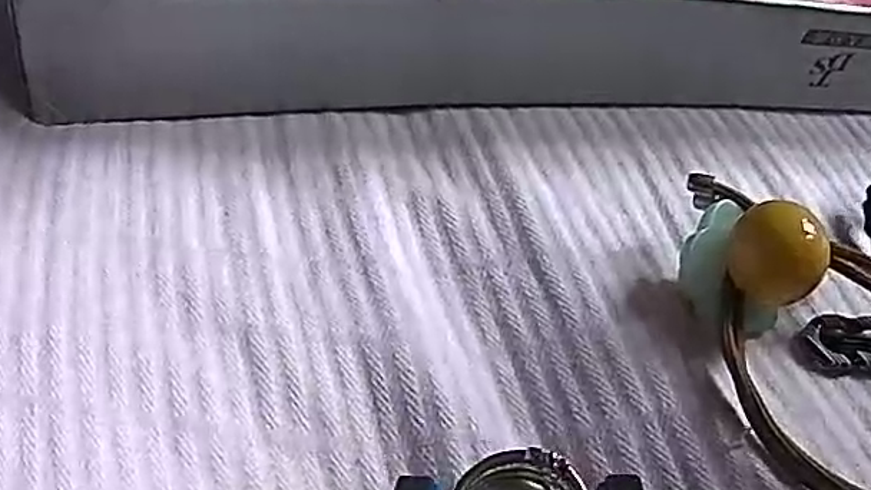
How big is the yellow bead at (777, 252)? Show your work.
Actual size ≈ 1.8 cm
Opposite edges: (770, 306), (785, 201)
Apparent size = √((785 − 770)² + (306 − 201)²) = 106 px
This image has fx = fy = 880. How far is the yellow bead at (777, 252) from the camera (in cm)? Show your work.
Depth = focal length × actual size / apparent size = 880 × 1.8 / 106 = 14.9 cm
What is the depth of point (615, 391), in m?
0.136
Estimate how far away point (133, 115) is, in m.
0.167
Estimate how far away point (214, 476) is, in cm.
11.0
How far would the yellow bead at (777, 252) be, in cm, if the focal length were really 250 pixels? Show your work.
Depth = focal length × actual size / apparent size = 250 × 1.8 / 106 = 4.2 cm
